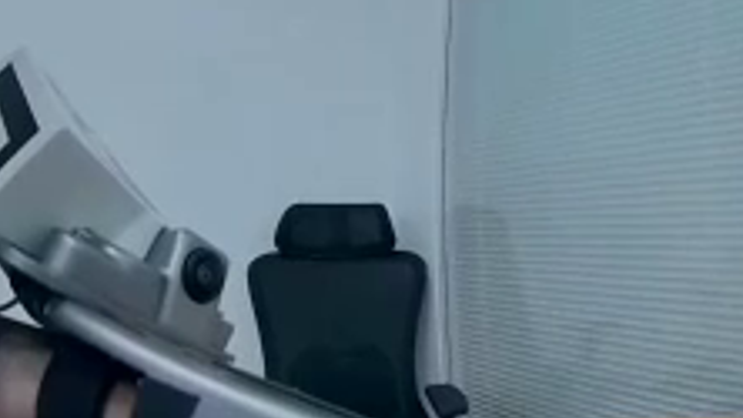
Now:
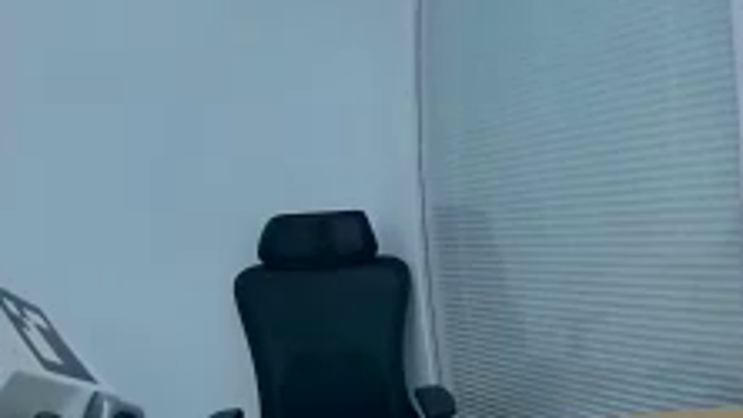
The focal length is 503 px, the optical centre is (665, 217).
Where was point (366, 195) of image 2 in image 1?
[386, 189]
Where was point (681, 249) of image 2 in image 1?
[706, 256]
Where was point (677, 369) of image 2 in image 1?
[695, 378]
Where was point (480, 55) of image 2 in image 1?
[510, 56]
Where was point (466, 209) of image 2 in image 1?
[487, 208]
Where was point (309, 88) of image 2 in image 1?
[335, 80]
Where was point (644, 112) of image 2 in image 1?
[675, 118]
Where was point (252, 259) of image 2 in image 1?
[267, 246]
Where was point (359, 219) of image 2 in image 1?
[378, 212]
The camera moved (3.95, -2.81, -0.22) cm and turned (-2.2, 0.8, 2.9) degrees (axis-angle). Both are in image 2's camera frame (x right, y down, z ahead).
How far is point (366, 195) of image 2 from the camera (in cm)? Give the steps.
In image 1: (386, 189)
Lens distortion: too large to triangulate
Estimated depth ≈ 157.8 cm
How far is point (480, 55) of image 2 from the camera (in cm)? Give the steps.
In image 1: (510, 56)
Lens distortion: too large to triangulate
Estimated depth ≈ 131.5 cm
